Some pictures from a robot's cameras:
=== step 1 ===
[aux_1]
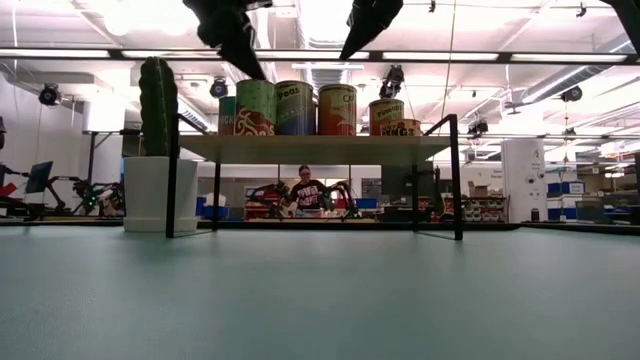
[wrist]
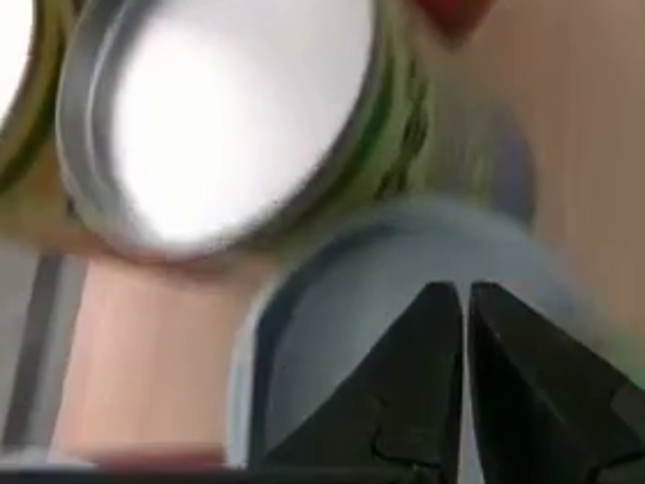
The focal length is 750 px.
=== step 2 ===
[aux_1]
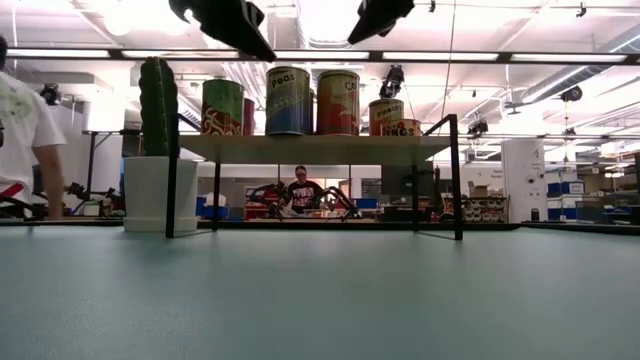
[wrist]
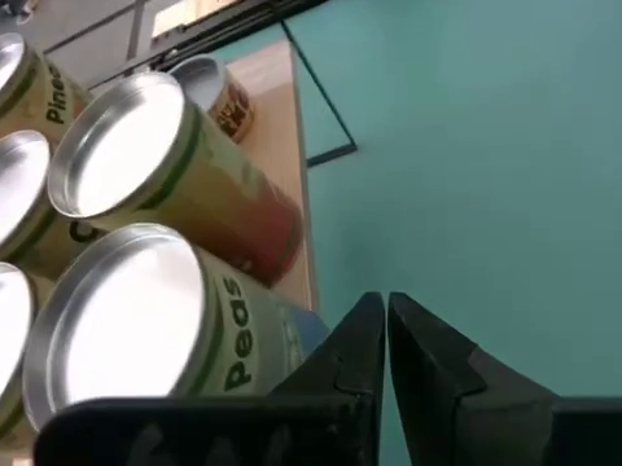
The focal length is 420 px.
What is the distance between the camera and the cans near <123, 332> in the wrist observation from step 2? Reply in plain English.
Looks like 0.132m.

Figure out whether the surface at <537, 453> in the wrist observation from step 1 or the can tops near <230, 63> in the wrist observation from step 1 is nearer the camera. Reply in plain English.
The surface at <537, 453> in the wrist observation from step 1 is nearer.

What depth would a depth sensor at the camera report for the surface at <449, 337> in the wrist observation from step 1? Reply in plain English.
Approximately 0.085m.

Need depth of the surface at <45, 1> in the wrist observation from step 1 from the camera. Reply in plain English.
Depth: 0.158m.

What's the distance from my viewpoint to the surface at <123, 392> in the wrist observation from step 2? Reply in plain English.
About 0.121m from the camera.

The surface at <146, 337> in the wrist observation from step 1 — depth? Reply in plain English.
Estimated at 0.251m.

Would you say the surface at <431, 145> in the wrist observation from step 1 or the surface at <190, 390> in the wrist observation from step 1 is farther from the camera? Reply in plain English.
The surface at <190, 390> in the wrist observation from step 1 is more distant.

